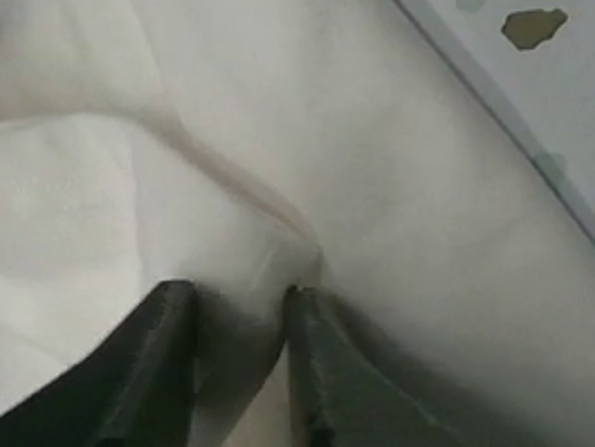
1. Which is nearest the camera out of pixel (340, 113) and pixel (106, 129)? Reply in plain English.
In the depth comparison of pixel (340, 113) and pixel (106, 129), the closer one is pixel (340, 113).
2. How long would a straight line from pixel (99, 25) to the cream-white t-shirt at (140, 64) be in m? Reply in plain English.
The direct distance between pixel (99, 25) and the cream-white t-shirt at (140, 64) works out to 0.016m.
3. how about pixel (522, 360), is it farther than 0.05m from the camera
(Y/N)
Y.
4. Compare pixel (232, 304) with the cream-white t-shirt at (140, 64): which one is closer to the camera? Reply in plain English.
Between pixel (232, 304) and the cream-white t-shirt at (140, 64), the one more in the foreground is pixel (232, 304).
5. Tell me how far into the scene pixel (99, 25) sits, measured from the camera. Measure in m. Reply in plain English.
From the lens, pixel (99, 25) is about 0.181m away.
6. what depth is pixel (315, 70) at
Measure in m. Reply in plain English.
The camera sees pixel (315, 70) at a depth of 0.136m.
